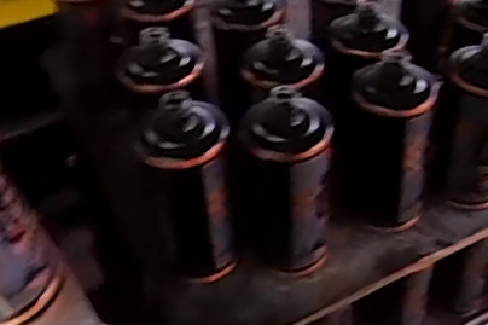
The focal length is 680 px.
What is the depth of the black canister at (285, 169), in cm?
62.8
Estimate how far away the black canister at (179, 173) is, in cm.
62.6
